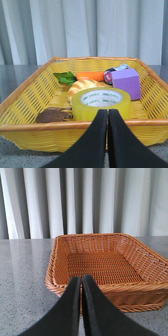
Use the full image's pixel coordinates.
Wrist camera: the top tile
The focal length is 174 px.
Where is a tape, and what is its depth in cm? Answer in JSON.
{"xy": [101, 103], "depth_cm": 36.8}
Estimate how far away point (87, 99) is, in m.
0.350
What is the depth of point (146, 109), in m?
0.369
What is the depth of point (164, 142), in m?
0.293
